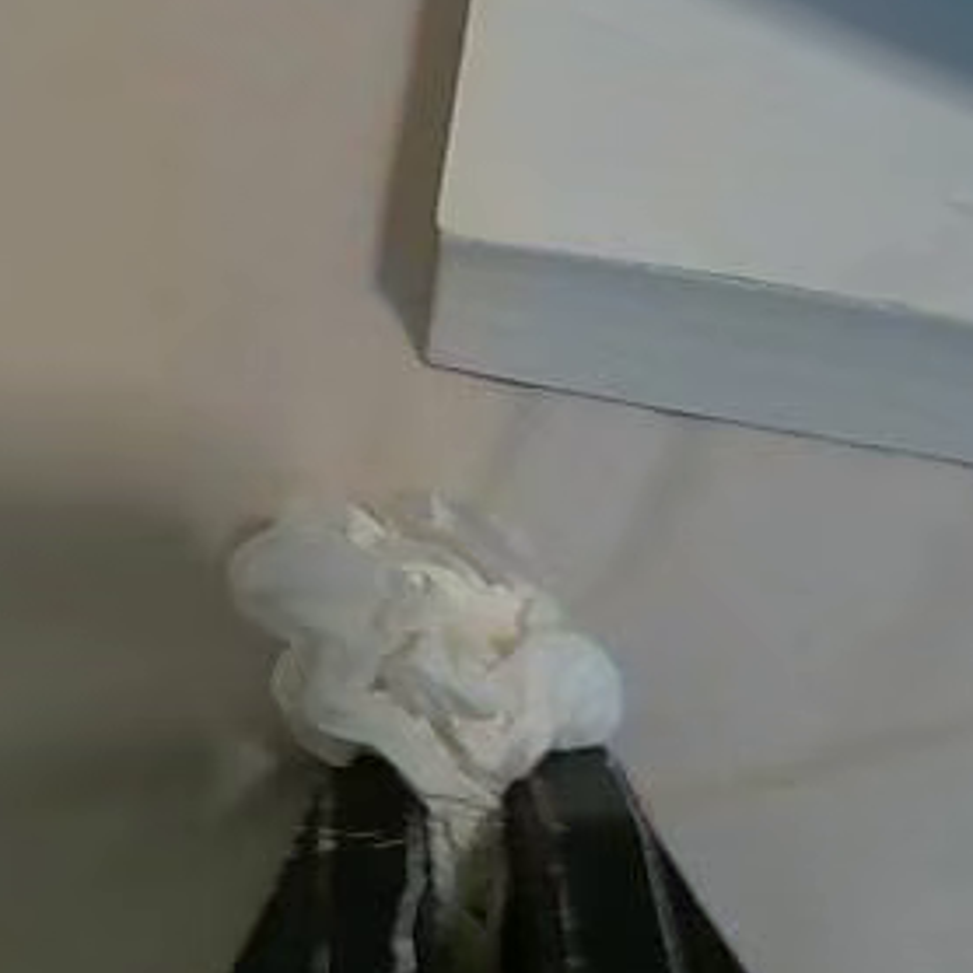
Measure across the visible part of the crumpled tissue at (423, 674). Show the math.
Real size ~ 2.3 cm
Edge pixels: (271, 522), (526, 776)
Apparent size = sqrt((526 - 271)**2 + (776 - 522)**2) = 360 px
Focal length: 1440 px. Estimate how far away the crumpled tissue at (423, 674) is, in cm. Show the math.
Depth = focal length * real size / apparent size = 1440 * 2.3 / 360 = 9.2 cm
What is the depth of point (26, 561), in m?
0.110
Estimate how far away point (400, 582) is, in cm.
9.3
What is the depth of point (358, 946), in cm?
7.6
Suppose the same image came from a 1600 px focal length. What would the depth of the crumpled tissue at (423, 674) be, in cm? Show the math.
Depth = focal length * real size / apparent size = 1600 * 2.3 / 360 = 10.2 cm
